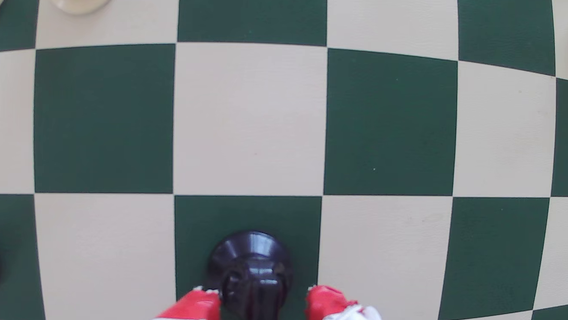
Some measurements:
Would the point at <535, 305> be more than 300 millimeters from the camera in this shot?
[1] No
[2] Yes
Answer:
1
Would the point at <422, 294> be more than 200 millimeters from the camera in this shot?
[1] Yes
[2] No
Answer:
2
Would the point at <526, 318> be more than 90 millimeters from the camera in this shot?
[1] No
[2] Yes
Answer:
2
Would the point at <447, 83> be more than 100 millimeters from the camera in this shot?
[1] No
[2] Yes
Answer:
2
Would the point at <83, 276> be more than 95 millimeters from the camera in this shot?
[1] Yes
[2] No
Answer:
1
